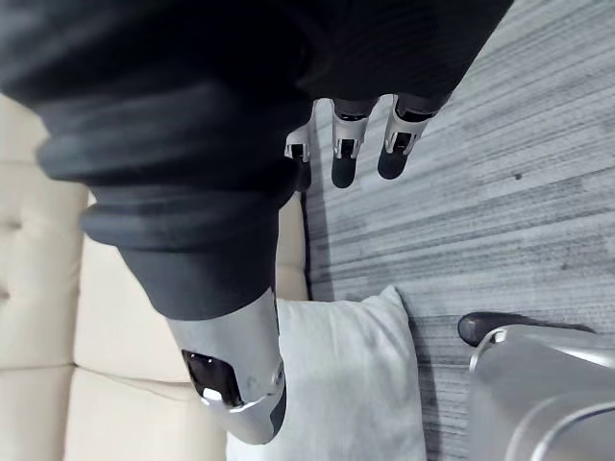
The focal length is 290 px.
Measured from the camera, is pixel x=496, y=179 farther than pixel x=320, y=279? Yes or no?
Answer:
No
From where this photo was taken, how far away is pixel x=352, y=393? Give it in m. Tell me briefly.
Answer:
0.487 metres.
Which is farther from the spot the photo was taken from, pixel x=322, y=413 or pixel x=472, y=176? Answer in a sentence.
Answer:
It's pixel x=472, y=176.
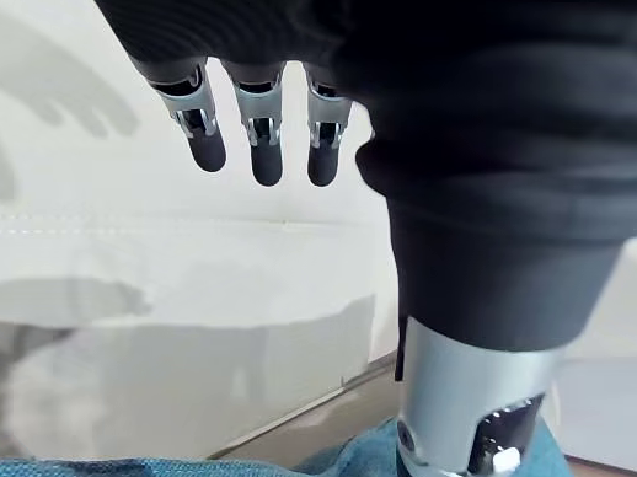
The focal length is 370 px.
Measured from the camera, is pixel x=199, y=74 farther than pixel x=531, y=320? Yes or no?
Answer:
Yes
From where this photo was taken, how far away is pixel x=69, y=289? Give it in m. Tell me briefly.
Answer:
0.235 metres.
Which is farther from the spot the photo was taken from, pixel x=4, y=70 or pixel x=428, y=416? Answer in a sentence.
Answer:
It's pixel x=4, y=70.
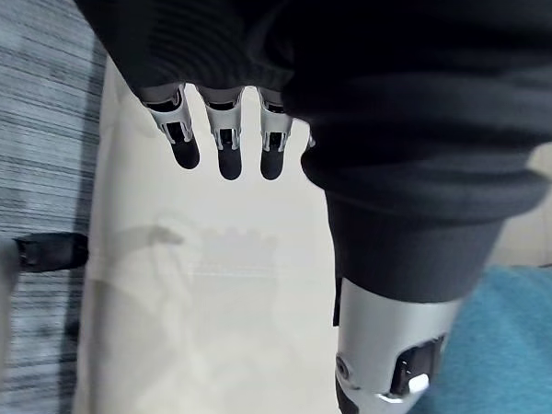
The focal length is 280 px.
Measured from the camera, is pixel x=247, y=252 farther than pixel x=54, y=188? Yes or no?
Answer:
No
From where this photo was taken, how far away is pixel x=316, y=176? Give it in m. Tell me briefly.
Answer:
0.062 metres.
Which is farther from the spot the photo was taken from, pixel x=114, y=367 or pixel x=262, y=390? Answer in a sentence.
Answer:
It's pixel x=262, y=390.
